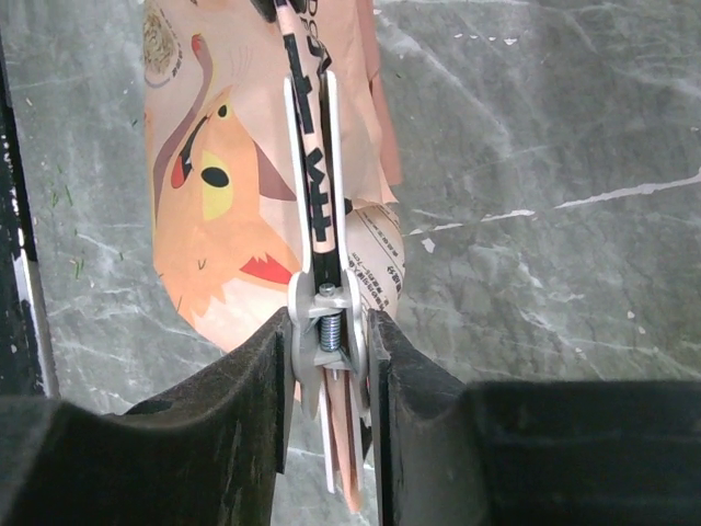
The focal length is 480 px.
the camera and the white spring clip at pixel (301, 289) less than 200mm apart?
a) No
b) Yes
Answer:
b
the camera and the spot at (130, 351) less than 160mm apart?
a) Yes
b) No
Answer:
b
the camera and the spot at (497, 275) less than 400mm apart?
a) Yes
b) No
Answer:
a
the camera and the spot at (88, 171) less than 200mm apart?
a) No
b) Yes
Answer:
a
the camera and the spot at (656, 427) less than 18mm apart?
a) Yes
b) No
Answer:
b
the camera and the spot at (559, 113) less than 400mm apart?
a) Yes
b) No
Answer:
a
